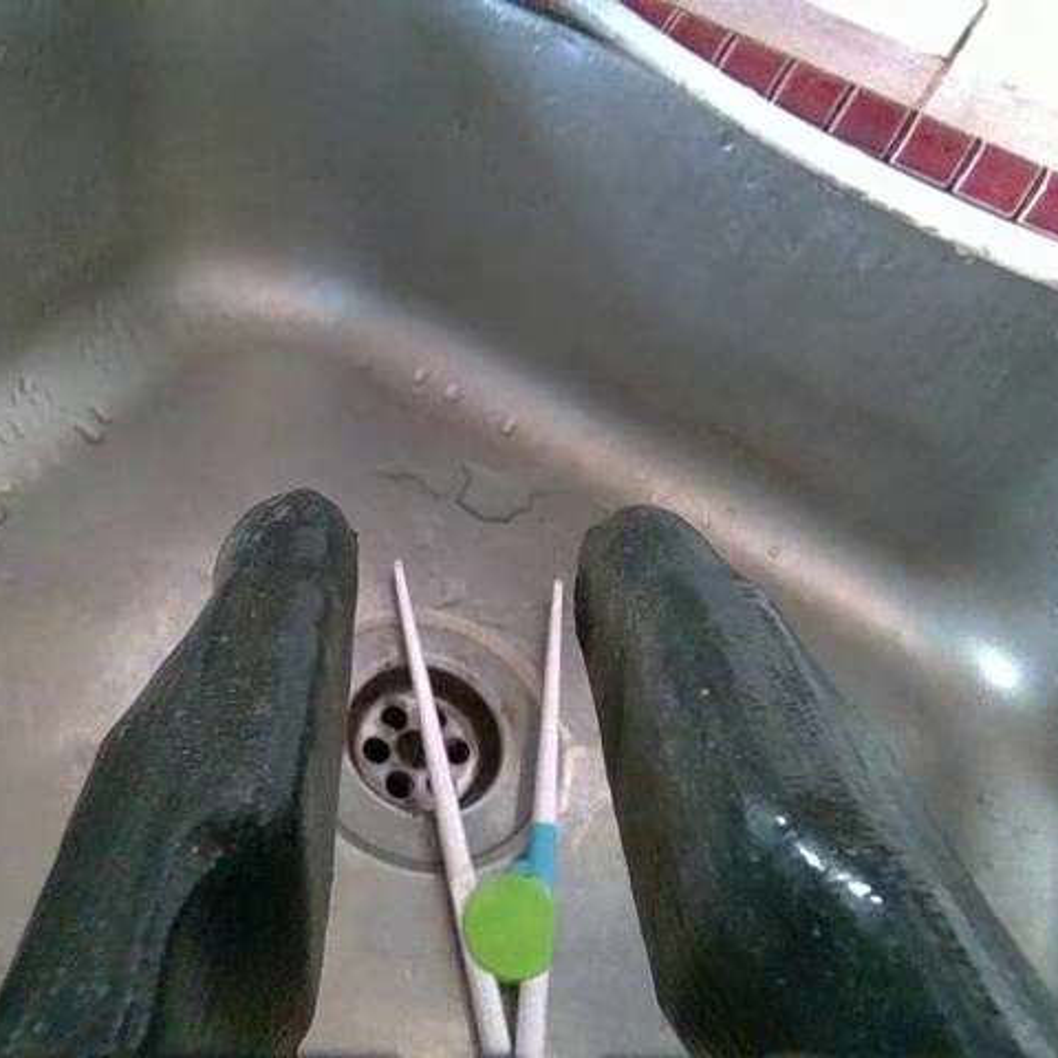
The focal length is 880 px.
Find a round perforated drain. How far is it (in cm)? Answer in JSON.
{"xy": [483, 695], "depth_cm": 29.4}
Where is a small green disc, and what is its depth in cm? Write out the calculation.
Location: (508, 924)
Edges: (509, 873), (509, 981)
Size in the image = 981 − 873 = 108 px
Actual size ≈ 2.8 cm
Distance = focal length × actual size ÷ size in the image = 880 × 2.8 ÷ 108 = 22.8 cm
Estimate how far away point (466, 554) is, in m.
0.324
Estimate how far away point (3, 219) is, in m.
0.275
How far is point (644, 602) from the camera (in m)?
0.077
